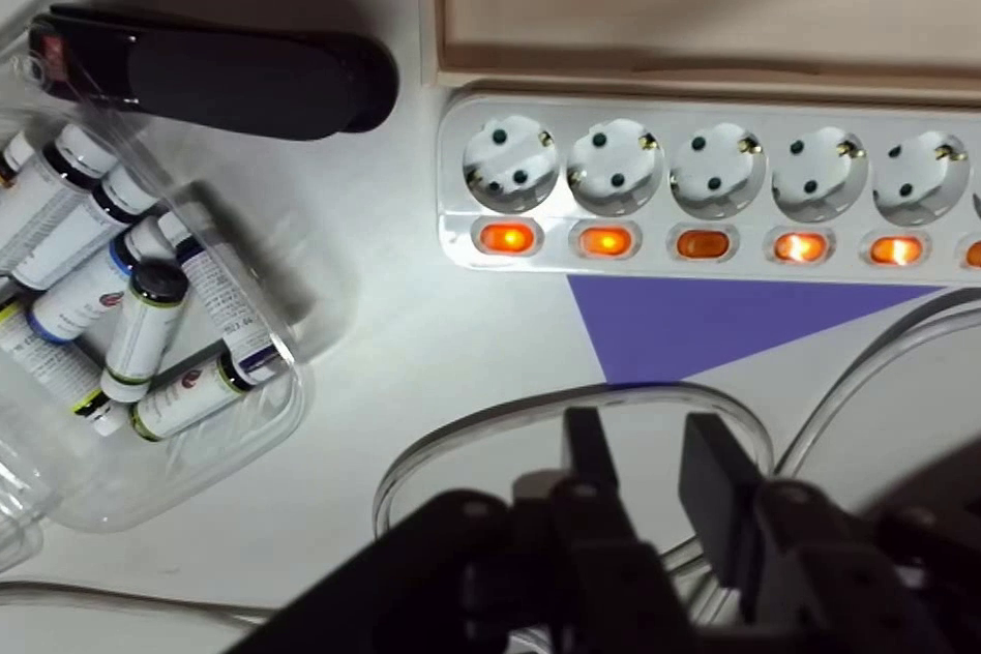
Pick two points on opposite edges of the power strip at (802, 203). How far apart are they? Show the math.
Physical size: about 7.3 cm
Endpoints: (799, 281), (806, 107)
Size in pixels = sqrt((806 - 799)^2 + (281 - 107)^2) = 174 px
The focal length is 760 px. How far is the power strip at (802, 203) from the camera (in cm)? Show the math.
Depth = focal length * physical size / size in pixels = 760 * 7.3 / 174 = 31.9 cm
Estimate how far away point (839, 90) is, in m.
0.306
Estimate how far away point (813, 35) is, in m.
0.317
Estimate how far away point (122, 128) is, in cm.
33.6
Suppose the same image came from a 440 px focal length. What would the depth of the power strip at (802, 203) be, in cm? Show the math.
Depth = focal length * physical size / size in pixels = 440 * 7.3 / 174 = 18.5 cm
